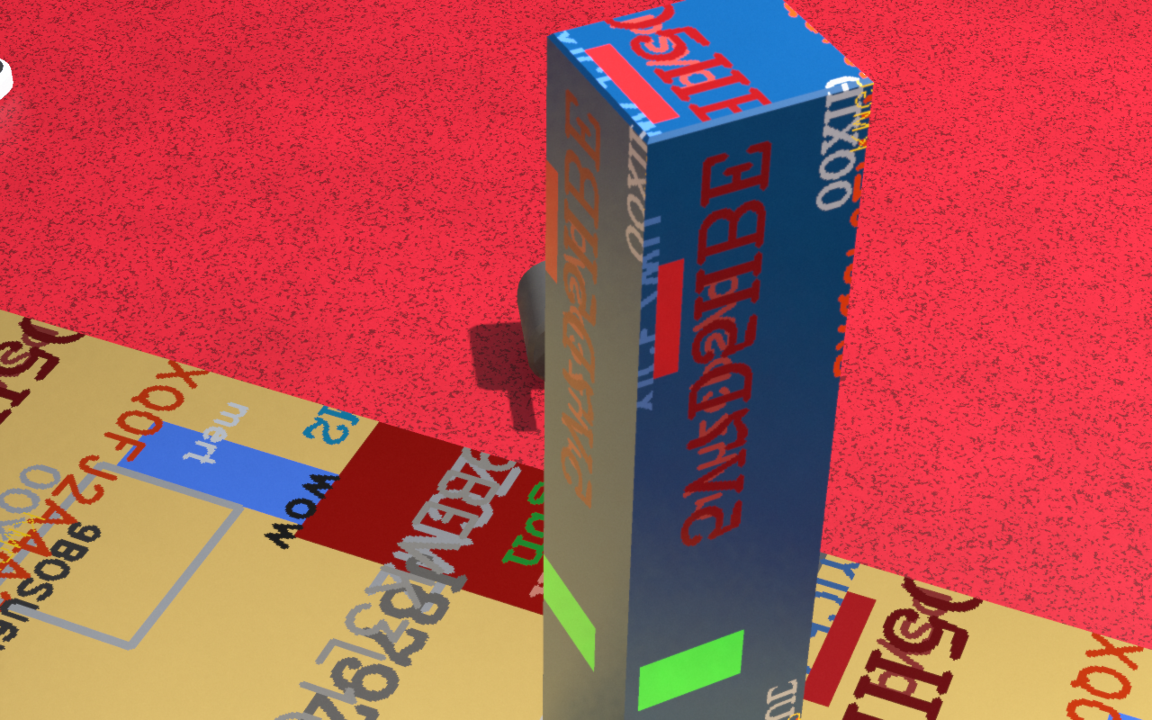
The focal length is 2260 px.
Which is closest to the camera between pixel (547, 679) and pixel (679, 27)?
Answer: pixel (679, 27)
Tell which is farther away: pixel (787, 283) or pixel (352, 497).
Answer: pixel (352, 497)
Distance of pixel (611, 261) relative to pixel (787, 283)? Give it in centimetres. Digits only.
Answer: 3.1
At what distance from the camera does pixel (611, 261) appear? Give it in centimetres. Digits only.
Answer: 38.2
